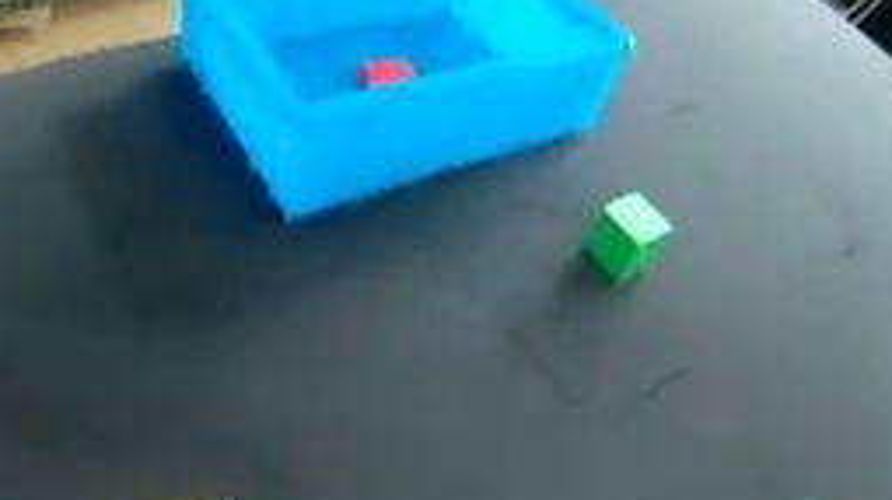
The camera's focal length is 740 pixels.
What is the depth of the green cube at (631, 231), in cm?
39.5
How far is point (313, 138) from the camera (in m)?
0.32
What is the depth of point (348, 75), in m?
0.44
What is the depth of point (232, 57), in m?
0.34
